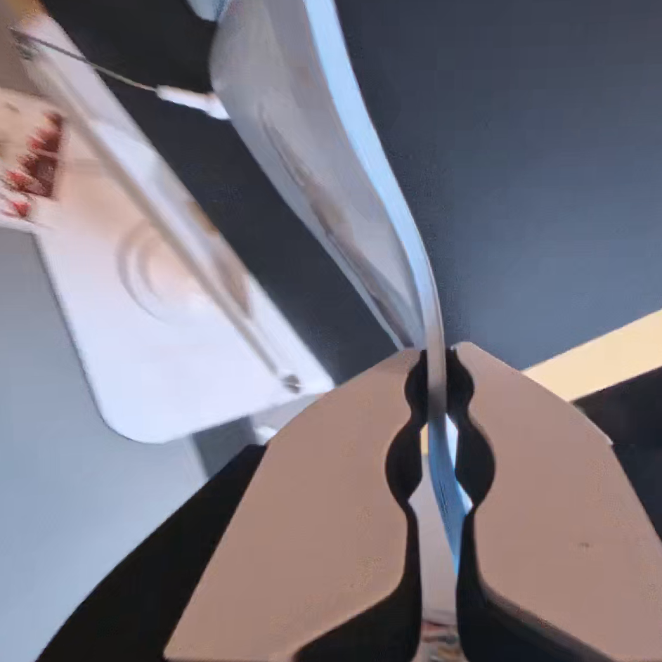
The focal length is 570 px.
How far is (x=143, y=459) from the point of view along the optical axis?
1.365ft

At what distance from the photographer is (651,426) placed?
191.7 centimetres

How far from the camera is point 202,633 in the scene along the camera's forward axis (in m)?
0.067

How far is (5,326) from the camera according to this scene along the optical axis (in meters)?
0.407

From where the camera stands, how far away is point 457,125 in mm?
224

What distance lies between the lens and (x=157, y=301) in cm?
45.0

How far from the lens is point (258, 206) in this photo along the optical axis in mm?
285

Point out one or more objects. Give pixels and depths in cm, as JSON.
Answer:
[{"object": "white stand", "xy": [147, 270], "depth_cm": 45.1}]

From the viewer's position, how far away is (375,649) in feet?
0.218
